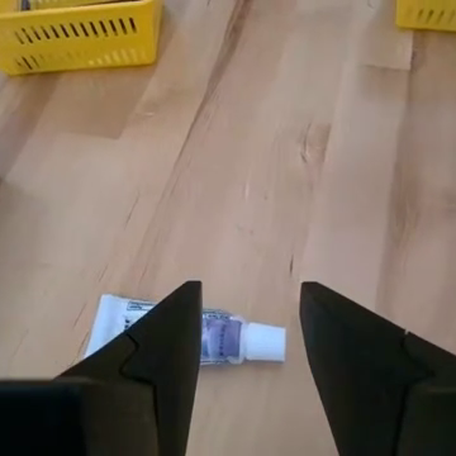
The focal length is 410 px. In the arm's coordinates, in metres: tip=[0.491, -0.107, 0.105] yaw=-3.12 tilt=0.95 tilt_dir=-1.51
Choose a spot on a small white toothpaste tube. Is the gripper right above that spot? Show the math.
Small white toothpaste tube: pixel (236, 340)
Going straight down, the gripper lands at: (251, 393)
Gap right in the image ≈ -0.007 m
Gap up in the image ≈ 0.019 m
Image right, in the arm's axes = (cos(yaw), sin(yaw)) = (cos(-3.12), sin(-3.12)) = (-1.000, -0.022)
Image up, in the arm's axes = (-sin(yaw), cos(yaw)) = (0.022, -1.000)
Move = gap right × image right + gap up × image up = -0.007 × (-1.000, -0.022) + 0.019 × (0.022, -1.000) = (0.007, -0.019) m
New position = tip + move = (0.491, -0.107) + (0.007, -0.019) = (0.498, -0.126) m
Length of the move = √(0.007² + (-0.019)²) = 0.02025 m
Lined up (within 0.02 m)? 0.02025 ≥ 0.02, so no
